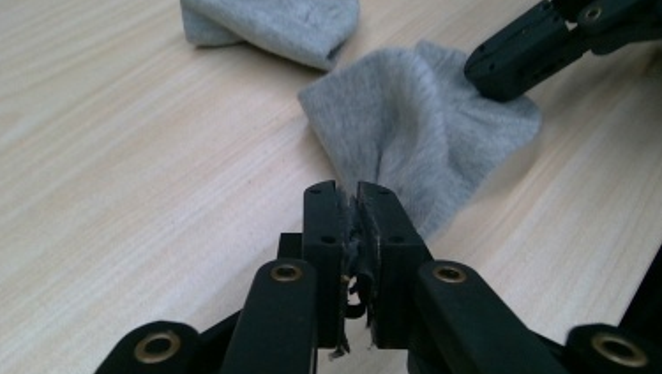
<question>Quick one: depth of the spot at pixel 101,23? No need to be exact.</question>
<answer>8 inches</answer>
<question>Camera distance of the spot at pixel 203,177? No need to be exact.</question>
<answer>6 inches</answer>
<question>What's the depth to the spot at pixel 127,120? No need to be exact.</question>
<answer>7 inches</answer>
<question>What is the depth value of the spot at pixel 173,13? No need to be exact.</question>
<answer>8 inches</answer>
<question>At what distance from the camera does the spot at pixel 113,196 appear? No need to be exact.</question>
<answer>6 inches</answer>
